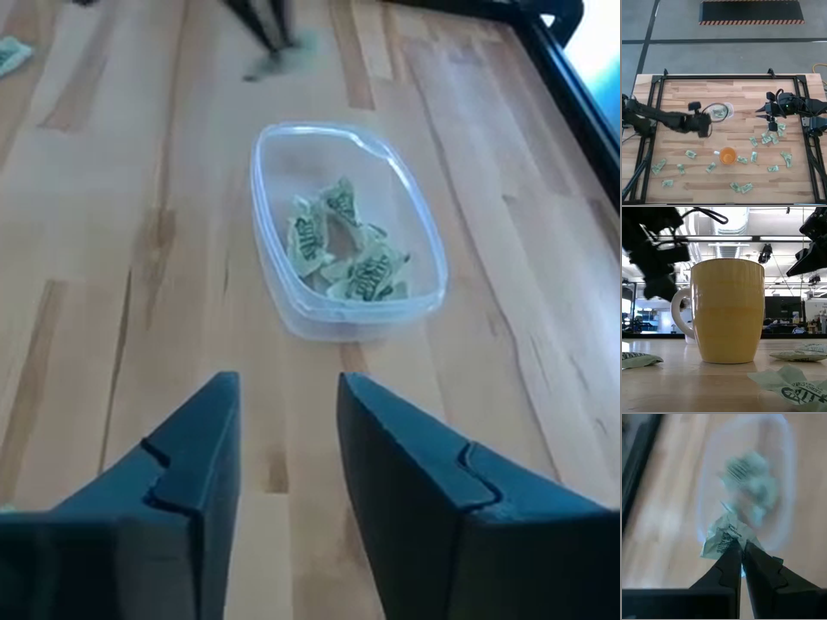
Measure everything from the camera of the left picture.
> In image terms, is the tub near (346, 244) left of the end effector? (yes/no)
No.
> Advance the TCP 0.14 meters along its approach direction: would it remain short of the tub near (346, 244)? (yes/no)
Yes.
